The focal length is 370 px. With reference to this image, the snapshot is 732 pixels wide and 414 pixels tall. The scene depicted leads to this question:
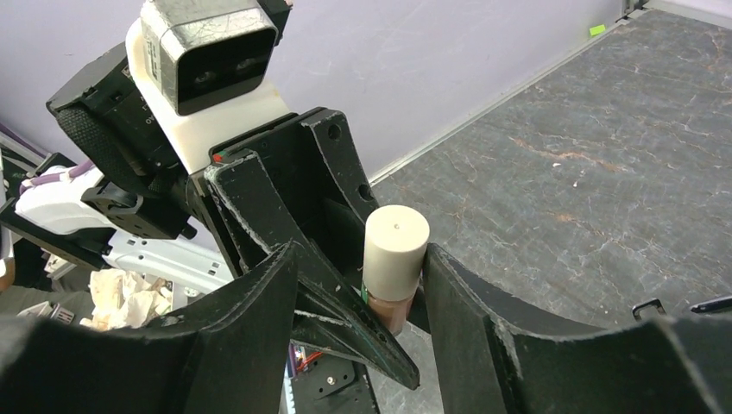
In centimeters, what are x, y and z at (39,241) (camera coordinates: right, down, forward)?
(-36.1, 3.7, 41.1)

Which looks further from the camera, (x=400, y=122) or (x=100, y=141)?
(x=400, y=122)

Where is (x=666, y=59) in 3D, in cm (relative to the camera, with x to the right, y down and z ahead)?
(46.3, -22.7, 56.7)

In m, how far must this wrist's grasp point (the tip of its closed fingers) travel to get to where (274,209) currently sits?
0.040

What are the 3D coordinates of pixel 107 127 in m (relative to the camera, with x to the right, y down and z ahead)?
(-0.133, -0.042, 0.192)

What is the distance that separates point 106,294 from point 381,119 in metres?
0.698

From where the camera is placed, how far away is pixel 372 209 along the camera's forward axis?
184 mm

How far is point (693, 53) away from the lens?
21.65 inches

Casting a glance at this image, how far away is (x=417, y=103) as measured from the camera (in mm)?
727

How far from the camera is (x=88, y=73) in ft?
0.635

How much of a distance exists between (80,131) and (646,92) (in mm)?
683

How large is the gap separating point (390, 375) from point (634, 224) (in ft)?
1.417

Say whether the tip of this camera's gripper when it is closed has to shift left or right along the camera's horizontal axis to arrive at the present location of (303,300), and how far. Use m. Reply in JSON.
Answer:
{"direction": "left", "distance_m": 0.026}

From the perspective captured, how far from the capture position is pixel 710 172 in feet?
1.455

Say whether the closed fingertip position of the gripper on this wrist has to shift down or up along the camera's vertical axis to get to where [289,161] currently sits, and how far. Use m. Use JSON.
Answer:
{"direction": "up", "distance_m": 0.039}

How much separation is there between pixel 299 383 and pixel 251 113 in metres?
0.462

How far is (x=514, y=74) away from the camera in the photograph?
2.451ft

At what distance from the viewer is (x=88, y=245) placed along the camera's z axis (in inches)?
16.98

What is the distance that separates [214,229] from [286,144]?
0.053 metres

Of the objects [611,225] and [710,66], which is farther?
[710,66]

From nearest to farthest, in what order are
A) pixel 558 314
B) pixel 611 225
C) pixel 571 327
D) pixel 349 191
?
pixel 571 327 < pixel 349 191 < pixel 558 314 < pixel 611 225

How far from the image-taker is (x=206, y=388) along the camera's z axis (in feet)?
0.204

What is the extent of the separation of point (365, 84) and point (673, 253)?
509 millimetres

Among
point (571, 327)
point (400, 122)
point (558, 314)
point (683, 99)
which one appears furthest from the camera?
point (400, 122)

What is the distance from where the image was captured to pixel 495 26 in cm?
66.8

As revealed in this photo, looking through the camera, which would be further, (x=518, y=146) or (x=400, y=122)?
(x=400, y=122)

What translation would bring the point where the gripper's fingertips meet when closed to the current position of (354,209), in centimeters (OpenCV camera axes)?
(-0.3, -1.6, 2.9)
